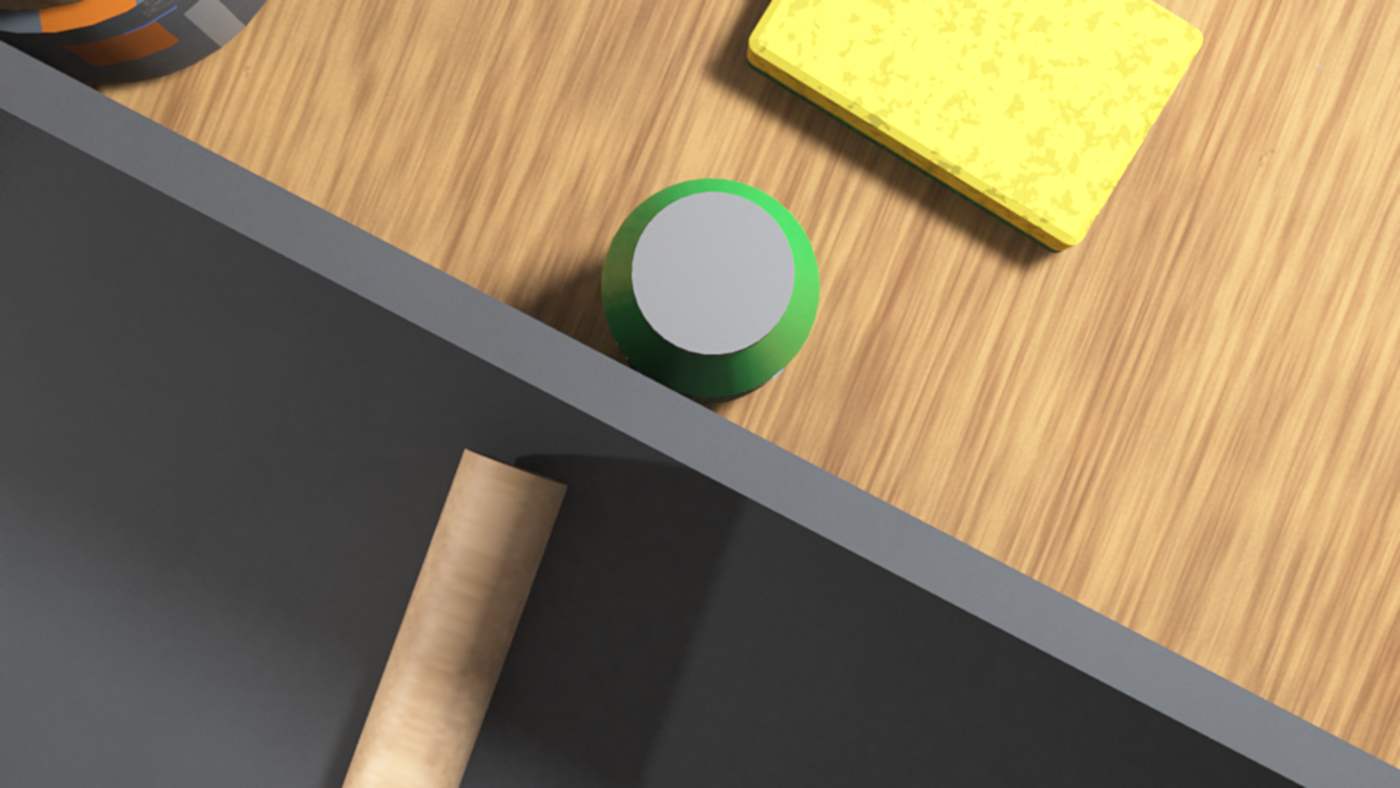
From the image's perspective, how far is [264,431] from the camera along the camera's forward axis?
580mm

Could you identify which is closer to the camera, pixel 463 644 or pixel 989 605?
pixel 989 605

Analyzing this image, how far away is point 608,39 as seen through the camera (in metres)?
0.586

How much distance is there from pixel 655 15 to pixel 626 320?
12.7 centimetres

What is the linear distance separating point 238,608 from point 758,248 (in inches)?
7.40

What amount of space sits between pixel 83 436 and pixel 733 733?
0.550 ft

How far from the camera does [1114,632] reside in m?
0.414

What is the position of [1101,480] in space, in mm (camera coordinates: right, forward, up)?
(95, 585, -20)

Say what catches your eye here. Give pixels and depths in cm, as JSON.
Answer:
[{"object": "bottle", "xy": [710, 289], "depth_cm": 45.6}]

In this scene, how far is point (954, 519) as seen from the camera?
584 millimetres

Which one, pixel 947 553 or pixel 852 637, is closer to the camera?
pixel 947 553

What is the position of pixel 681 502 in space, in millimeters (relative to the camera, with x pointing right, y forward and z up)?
(-4, 581, -25)

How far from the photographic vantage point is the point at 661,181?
58.6 centimetres

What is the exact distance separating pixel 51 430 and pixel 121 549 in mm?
32

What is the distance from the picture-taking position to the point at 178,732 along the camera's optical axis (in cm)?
57.9

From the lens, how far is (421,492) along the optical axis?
1.904 ft

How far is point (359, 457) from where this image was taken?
580mm

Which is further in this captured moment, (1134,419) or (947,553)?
(1134,419)
